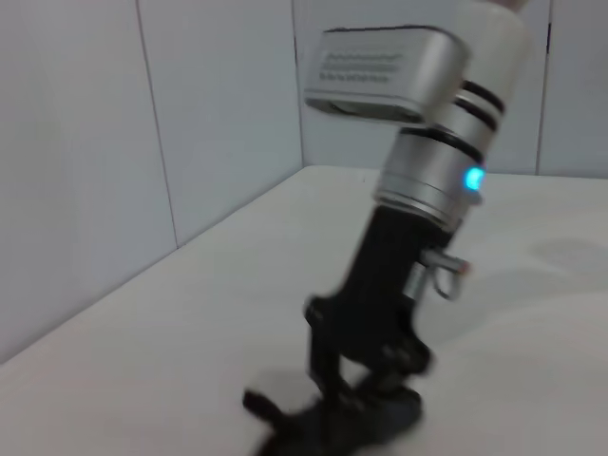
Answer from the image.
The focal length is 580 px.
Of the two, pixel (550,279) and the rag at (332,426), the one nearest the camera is the rag at (332,426).
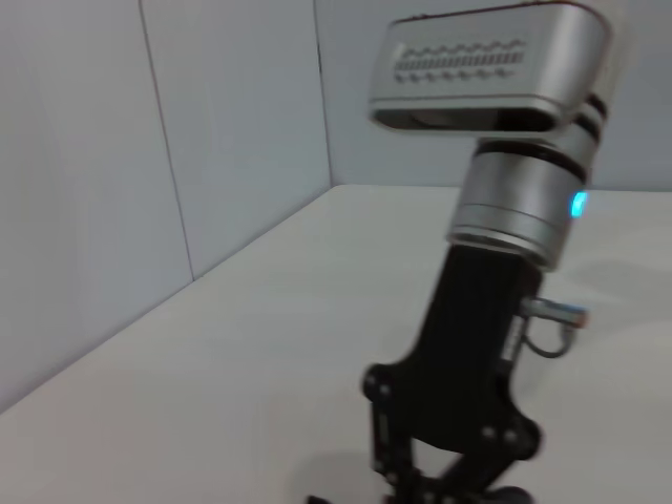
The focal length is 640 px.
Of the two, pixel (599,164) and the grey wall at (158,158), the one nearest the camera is the grey wall at (158,158).
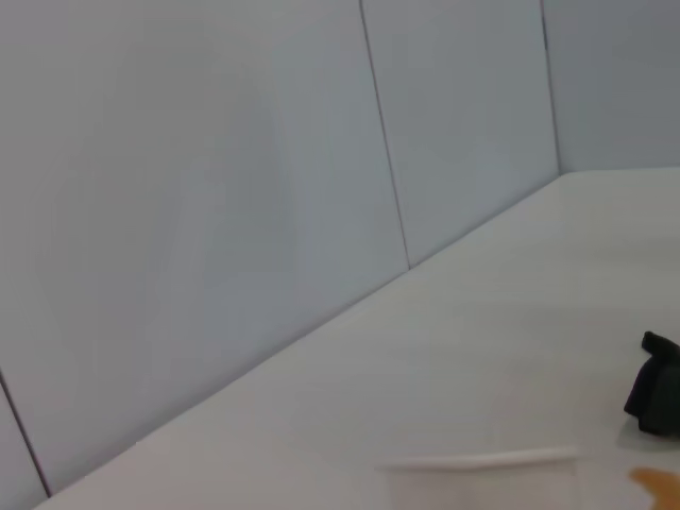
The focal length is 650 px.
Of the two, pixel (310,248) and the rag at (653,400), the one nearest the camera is the rag at (653,400).
